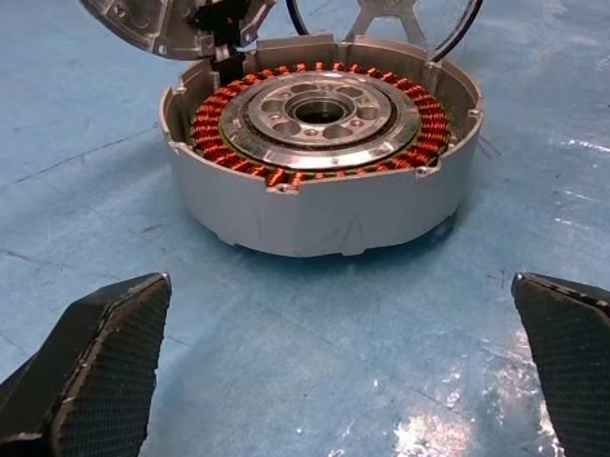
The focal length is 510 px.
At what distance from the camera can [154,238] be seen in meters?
0.149

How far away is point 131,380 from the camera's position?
0.080 m

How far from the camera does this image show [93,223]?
6.04 inches

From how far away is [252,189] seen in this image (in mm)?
119

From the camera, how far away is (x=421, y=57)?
0.569 ft

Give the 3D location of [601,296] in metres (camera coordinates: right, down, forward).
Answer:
(0.047, 0.011, 0.081)

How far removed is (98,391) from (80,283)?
75mm

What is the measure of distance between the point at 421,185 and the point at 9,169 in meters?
0.142

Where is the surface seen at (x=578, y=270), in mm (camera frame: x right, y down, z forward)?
(73, 11, 136)

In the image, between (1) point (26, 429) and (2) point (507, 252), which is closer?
(1) point (26, 429)

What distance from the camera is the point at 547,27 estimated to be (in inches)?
10.65

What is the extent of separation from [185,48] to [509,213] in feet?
0.367

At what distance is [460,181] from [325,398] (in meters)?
0.067

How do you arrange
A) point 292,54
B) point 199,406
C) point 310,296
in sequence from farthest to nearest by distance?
point 292,54 → point 310,296 → point 199,406

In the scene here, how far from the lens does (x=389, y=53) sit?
18.0 cm

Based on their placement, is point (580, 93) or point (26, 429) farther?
point (580, 93)

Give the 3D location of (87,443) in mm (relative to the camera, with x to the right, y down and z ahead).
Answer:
(-28, 28, 63)

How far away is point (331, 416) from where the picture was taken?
10.5cm

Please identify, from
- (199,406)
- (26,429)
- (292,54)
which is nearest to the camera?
(26,429)

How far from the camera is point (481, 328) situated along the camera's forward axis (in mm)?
122

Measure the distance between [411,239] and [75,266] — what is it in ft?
0.301

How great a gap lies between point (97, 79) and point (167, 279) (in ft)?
0.538

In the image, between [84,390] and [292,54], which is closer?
[84,390]
